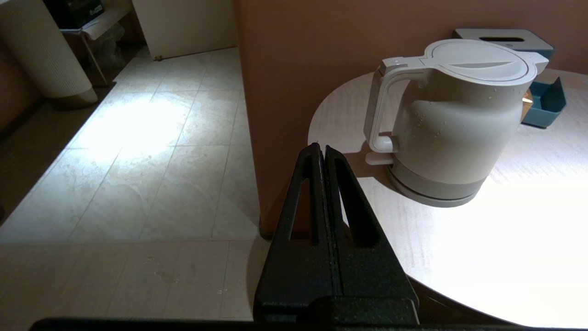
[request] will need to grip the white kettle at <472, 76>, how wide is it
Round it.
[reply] Approx. 17 cm.
